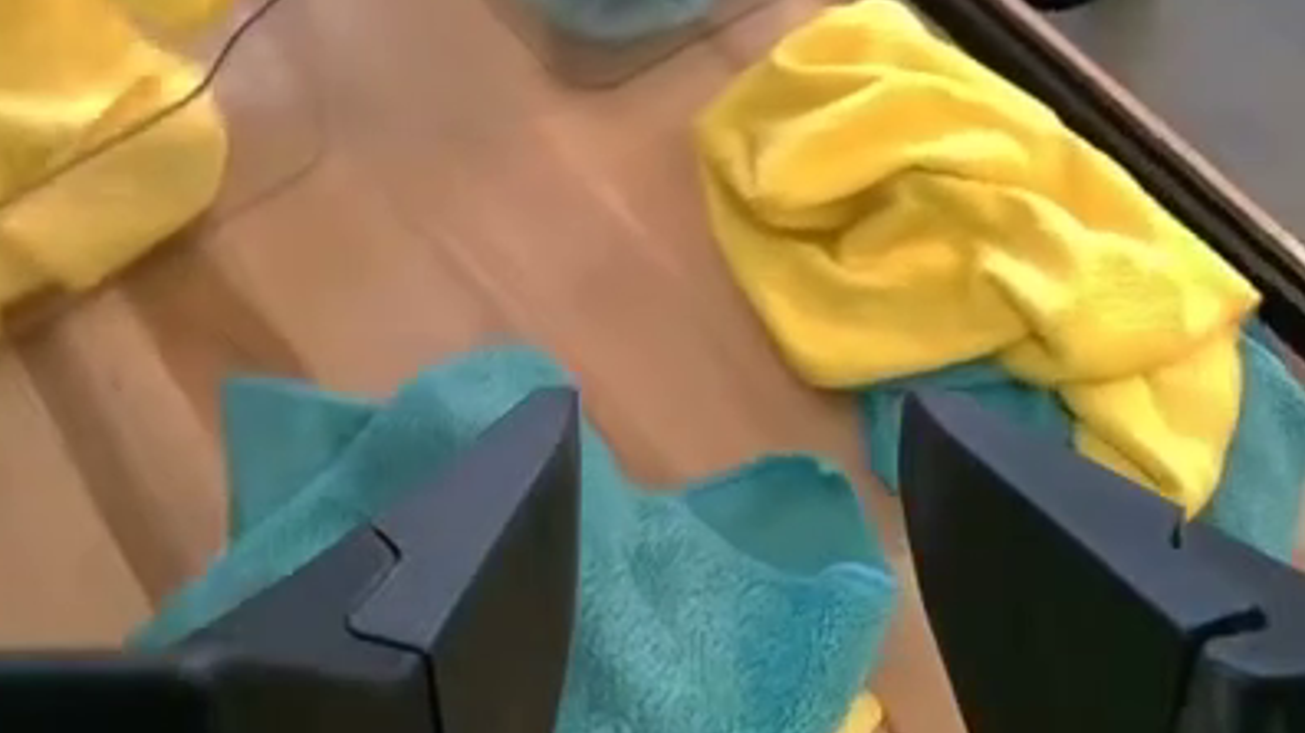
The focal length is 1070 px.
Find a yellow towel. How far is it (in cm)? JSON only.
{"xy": [945, 241], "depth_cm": 40.7}
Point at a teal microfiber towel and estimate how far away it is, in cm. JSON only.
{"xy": [734, 576], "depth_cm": 36.3}
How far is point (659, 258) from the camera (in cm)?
44.1
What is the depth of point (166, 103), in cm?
41.7
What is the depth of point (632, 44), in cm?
48.9
